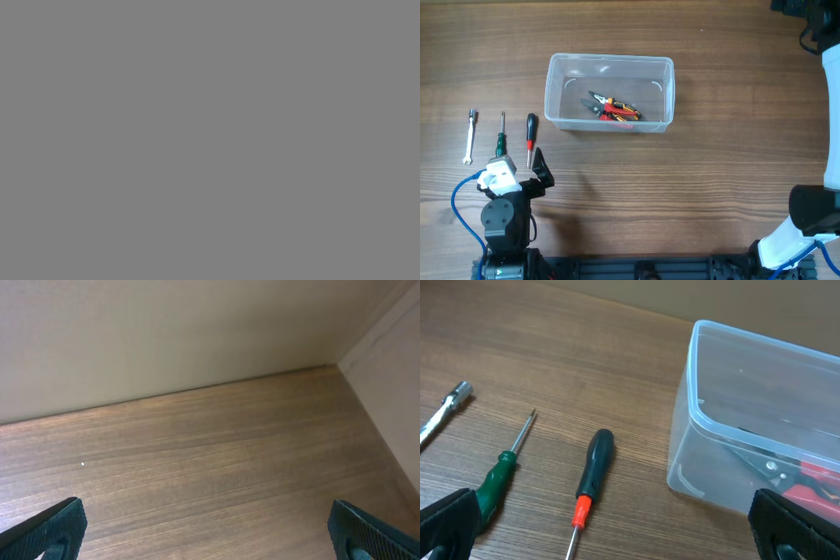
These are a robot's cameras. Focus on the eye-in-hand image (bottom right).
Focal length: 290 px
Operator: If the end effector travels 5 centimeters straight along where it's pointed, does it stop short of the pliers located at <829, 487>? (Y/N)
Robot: Y.
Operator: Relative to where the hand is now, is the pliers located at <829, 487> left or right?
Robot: Right.
